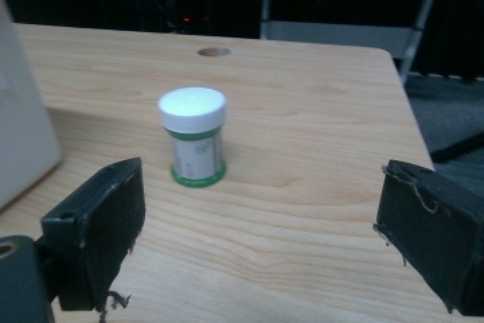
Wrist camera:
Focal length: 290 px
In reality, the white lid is 37 millimetres wide.
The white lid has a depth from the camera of 173 millimetres.
